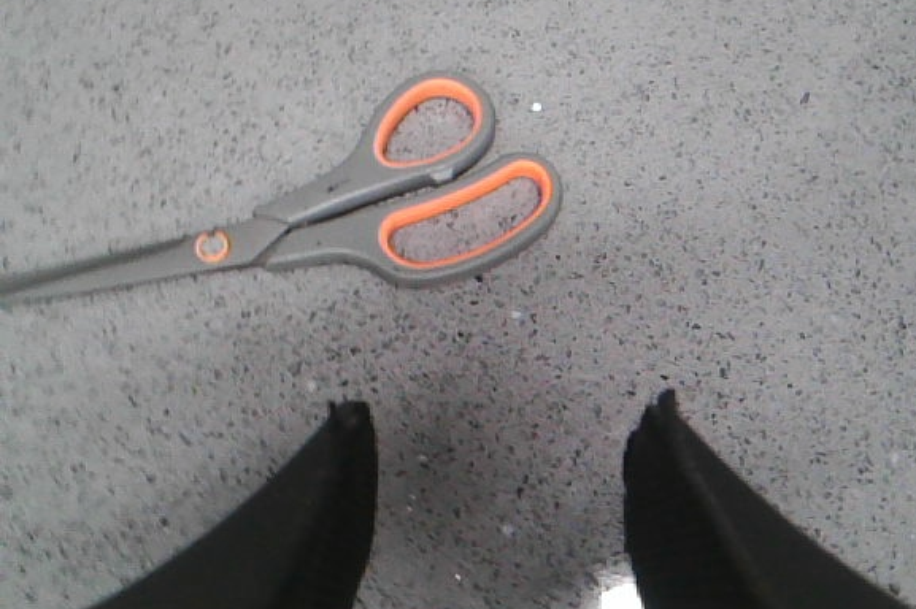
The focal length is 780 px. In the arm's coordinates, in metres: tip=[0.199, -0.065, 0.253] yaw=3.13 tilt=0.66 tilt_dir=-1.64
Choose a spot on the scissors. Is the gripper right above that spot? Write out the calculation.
Scissors: at (337, 219)
Where the gripper would land: (471, 471)
Offset right in the picture ≈ -0.049 m
Offset up in the picture ≈ 0.080 m
Picture right, in the arm's axes = (cos(yaw), sin(yaw)) = (cos(3.13), sin(3.13)) = (-1.000, 0.012)
Picture up, in the arm's axes = (-sin(yaw), cos(yaw)) = (-0.012, -1.000)
Move = offset right * picture right + offset up * picture up = -0.049 * (-1.000, 0.012) + 0.080 * (-0.012, -1.000) = (0.048, -0.081) m
New position = tip + move = (0.199, -0.065) + (0.048, -0.081) = (0.247, -0.146) m
Length of the move = sqrt(0.048^2 + (-0.081)^2) = 0.094 m
Lined up (within 0.02 m)? 0.094 >= 0.02, so no
